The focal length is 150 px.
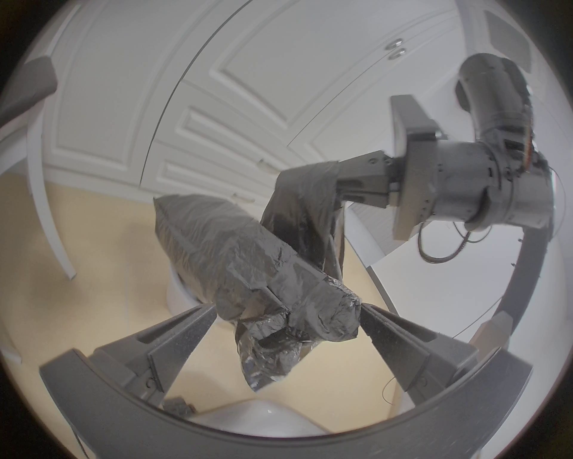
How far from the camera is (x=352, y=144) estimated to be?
0.64 m

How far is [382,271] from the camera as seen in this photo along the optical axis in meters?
1.90

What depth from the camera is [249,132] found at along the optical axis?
43.3cm

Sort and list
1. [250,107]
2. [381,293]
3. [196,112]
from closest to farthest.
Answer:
[196,112] → [250,107] → [381,293]

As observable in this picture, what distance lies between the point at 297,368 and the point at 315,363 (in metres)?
0.11

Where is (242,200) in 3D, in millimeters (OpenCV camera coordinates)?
(-194, -132, 666)

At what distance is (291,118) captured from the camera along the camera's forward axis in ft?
1.46

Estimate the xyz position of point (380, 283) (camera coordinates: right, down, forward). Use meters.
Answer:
(1.295, 0.730, 1.857)

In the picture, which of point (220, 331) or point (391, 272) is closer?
point (220, 331)

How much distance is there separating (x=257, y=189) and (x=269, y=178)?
7.1 cm

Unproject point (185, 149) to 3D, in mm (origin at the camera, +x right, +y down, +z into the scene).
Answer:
(-307, -244, 385)

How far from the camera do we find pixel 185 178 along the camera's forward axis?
46.1cm

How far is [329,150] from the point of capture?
62.2 cm

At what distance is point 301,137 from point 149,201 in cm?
61.9

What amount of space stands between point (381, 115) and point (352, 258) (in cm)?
164.3

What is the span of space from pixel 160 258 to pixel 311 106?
27.43 inches

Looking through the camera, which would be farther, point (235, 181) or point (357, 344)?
point (357, 344)

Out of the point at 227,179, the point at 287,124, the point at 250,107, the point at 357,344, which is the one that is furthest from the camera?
the point at 357,344

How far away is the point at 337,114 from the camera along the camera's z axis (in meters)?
0.48

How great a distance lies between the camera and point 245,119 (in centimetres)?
39.3

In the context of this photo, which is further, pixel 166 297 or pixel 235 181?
pixel 235 181

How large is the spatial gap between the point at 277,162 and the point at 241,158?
5.60 inches

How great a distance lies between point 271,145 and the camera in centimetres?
50.3
